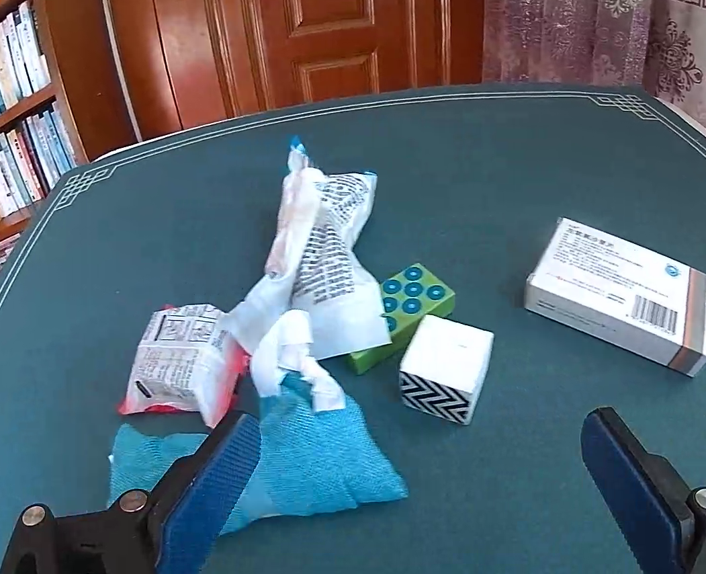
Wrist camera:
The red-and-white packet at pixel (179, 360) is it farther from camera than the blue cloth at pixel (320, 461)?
yes
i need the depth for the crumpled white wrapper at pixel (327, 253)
It's about 7.7 inches away.
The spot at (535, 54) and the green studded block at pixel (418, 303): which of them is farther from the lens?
The spot at (535, 54) is the more distant one.
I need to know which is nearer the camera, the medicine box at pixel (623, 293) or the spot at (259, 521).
Should be the spot at (259, 521).
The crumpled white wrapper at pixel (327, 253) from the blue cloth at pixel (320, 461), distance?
They're about 3.9 inches apart.
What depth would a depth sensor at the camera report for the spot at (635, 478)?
Approximately 2.7 inches.
